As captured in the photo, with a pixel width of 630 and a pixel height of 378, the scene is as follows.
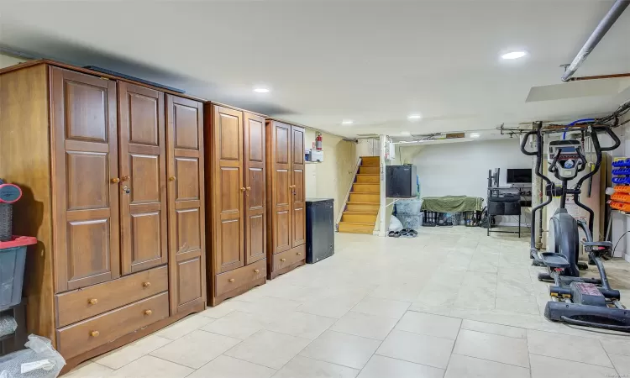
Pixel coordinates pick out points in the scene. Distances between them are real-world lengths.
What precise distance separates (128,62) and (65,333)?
2069 mm

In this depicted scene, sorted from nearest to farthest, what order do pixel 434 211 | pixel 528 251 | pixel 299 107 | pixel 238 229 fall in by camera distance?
pixel 238 229
pixel 299 107
pixel 528 251
pixel 434 211

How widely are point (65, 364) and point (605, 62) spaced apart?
4.60 metres

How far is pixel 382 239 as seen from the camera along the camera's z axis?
7.17m

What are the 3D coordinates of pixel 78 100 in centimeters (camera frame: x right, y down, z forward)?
(-158, -59, 233)

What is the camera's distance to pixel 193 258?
324 centimetres

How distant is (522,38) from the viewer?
2.42 metres

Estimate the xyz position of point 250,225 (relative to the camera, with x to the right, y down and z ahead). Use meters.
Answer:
(-0.73, 0.42, 3.96)

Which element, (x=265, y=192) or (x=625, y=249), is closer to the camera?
(x=265, y=192)

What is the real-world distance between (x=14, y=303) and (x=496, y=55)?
379 cm

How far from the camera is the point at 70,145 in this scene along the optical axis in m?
2.28

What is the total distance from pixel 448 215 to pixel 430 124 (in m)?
3.79

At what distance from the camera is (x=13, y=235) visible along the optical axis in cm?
226

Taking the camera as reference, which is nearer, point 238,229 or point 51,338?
point 51,338

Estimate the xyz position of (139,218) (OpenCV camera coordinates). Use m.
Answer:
(-1.38, 0.23, 2.74)

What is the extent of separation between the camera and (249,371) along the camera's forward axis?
2.28 meters

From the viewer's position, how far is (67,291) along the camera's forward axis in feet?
7.41

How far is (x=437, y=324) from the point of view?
3027 mm

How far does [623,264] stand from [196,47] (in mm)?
6222

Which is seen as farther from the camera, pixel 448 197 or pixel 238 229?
pixel 448 197

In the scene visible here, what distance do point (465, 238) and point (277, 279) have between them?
4.59m

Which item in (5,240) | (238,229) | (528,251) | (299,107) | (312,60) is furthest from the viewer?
(528,251)

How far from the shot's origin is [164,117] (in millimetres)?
2949
